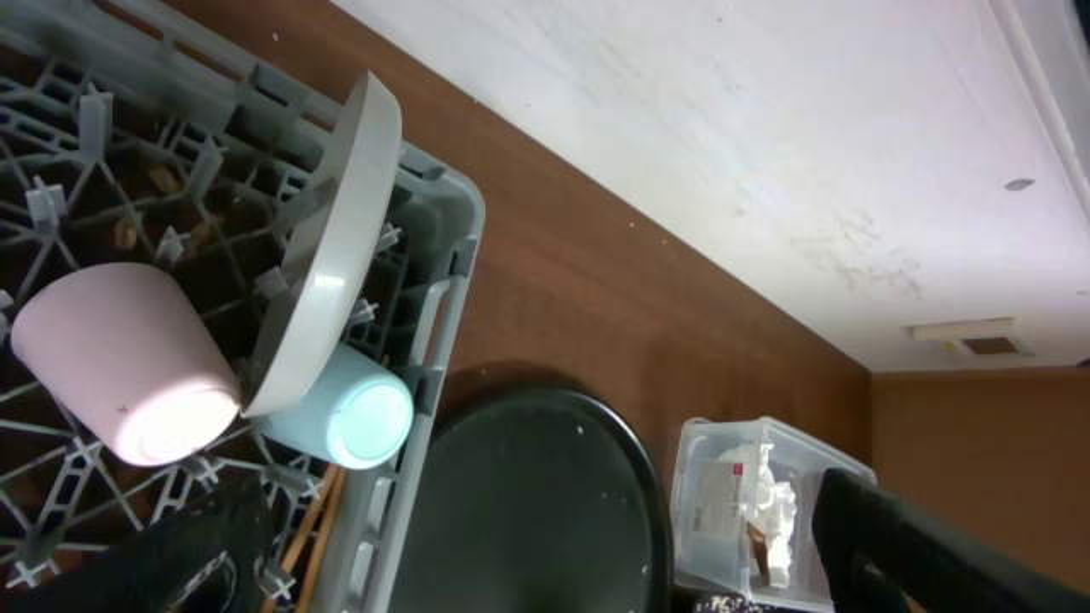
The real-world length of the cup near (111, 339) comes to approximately 10 cm.
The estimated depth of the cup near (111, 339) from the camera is 25 cm.
